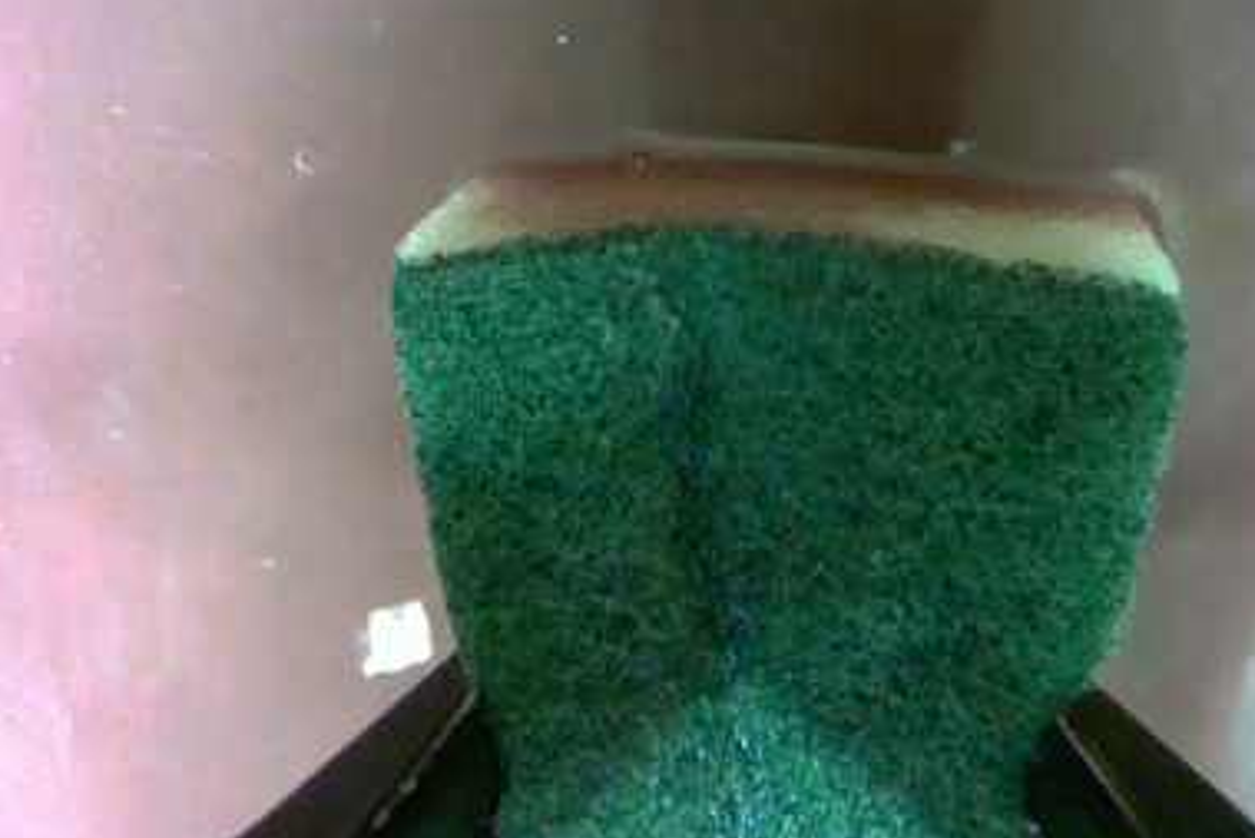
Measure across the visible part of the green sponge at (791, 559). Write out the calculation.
Actual size ~ 4.9 cm
Endpoints: (438, 559), (1137, 559)
Size in the image = 1137 - 438 = 699 px
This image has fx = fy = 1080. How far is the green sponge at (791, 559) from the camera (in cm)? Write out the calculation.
Depth = focal length * actual size / size in the image = 1080 * 4.9 / 699 = 7.6 cm
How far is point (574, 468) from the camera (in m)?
0.075
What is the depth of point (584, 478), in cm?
7.5
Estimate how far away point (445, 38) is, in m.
0.093
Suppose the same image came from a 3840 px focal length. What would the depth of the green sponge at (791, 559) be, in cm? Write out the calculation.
Depth = focal length * actual size / size in the image = 3840 * 4.9 / 699 = 26.9 cm
